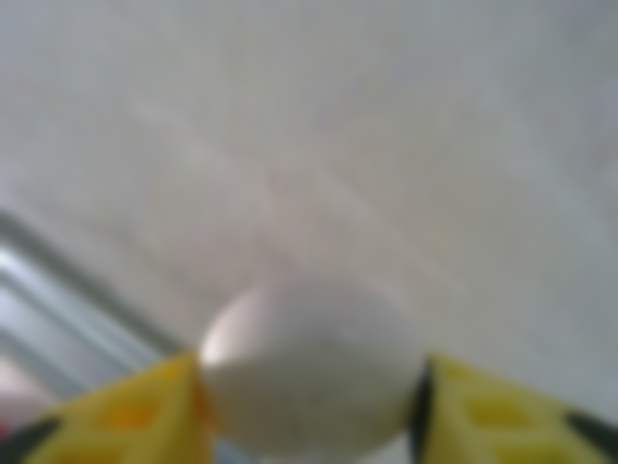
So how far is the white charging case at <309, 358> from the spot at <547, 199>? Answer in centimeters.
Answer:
8.6 cm.
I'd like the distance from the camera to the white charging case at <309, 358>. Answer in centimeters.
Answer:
7.0 cm.
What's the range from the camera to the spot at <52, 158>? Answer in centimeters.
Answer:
13.6 cm.
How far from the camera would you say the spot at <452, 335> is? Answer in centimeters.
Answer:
12.9 cm.
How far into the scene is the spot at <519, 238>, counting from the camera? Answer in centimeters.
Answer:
11.4 cm.
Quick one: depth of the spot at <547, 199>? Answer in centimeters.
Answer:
10.9 cm.
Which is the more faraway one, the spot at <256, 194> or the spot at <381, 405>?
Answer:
The spot at <256, 194>.
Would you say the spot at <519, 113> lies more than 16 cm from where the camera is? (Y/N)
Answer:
N.
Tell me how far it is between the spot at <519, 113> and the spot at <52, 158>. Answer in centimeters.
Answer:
15.3 cm.
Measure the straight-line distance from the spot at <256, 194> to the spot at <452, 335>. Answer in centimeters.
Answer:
8.2 cm.
